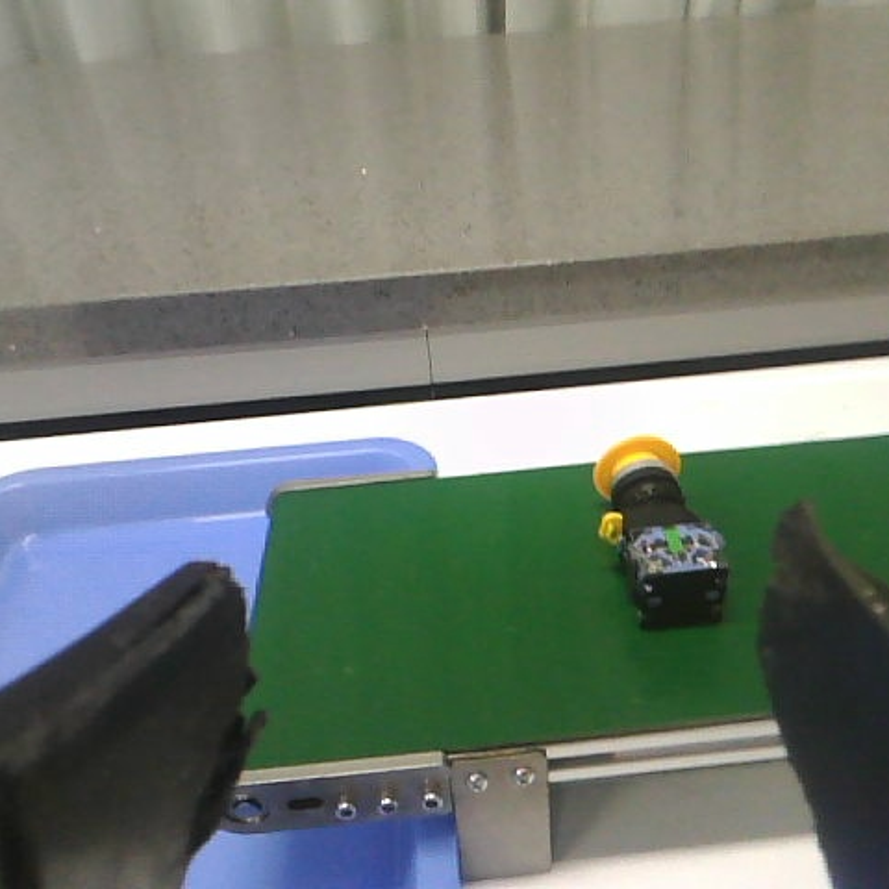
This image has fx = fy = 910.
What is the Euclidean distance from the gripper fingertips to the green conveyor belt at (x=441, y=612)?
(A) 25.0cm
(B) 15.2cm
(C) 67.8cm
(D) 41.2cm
A

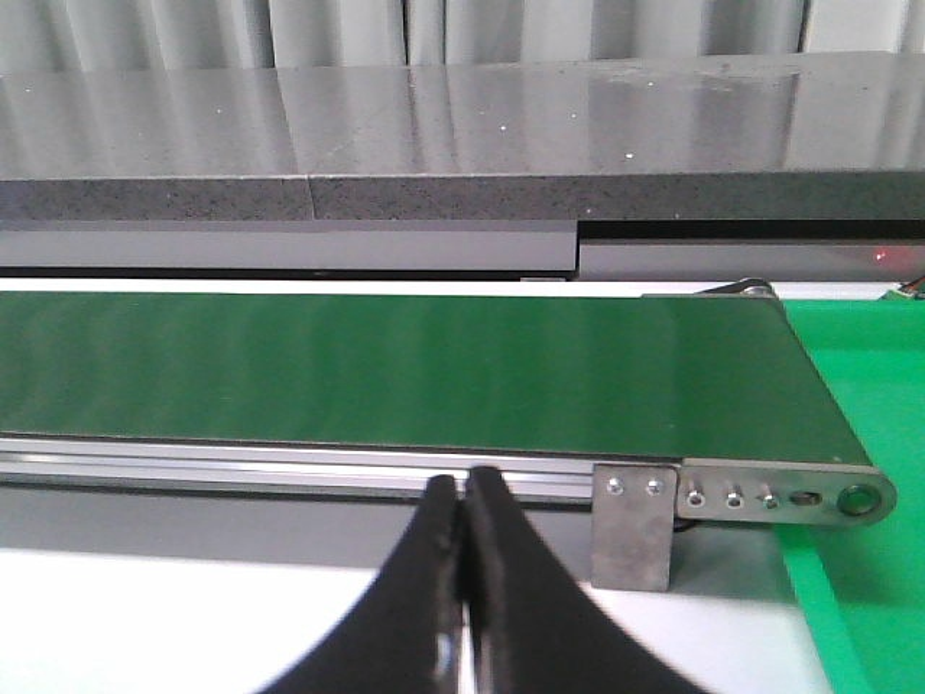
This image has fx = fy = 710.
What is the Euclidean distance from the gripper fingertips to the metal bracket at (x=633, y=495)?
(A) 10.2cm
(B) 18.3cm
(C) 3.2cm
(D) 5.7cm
B

